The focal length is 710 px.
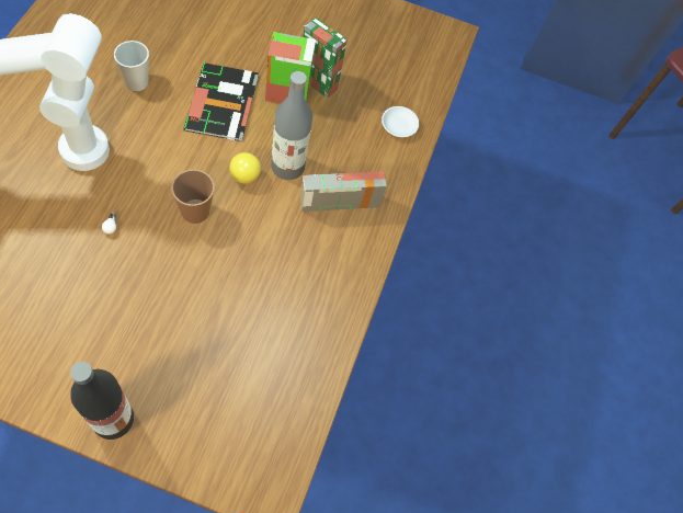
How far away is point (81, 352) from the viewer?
4.401 feet

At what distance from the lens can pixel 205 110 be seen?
1608mm

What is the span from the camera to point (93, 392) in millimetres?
1082

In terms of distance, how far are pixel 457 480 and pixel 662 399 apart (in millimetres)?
771

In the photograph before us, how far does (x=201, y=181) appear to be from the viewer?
1.458 meters

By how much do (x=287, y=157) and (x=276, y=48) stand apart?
0.244m

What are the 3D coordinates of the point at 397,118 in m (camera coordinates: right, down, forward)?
(0.132, -0.325, 1.675)

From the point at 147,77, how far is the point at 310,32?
390 millimetres

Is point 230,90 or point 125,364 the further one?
point 230,90

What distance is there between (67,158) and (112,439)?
23.56 inches

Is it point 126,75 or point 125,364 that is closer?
point 125,364

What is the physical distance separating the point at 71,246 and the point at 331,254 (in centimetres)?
53.5

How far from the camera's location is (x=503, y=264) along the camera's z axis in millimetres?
2560

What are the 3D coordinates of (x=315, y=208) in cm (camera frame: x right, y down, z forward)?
(-5.7, -10.3, 153.3)

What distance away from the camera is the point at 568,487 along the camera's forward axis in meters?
2.246

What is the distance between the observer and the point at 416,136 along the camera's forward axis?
65.54 inches

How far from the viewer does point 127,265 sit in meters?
1.430

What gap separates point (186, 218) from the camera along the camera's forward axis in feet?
4.836

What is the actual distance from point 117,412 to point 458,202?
5.736 feet

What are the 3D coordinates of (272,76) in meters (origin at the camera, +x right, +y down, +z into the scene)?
(-0.154, -0.403, 1.571)
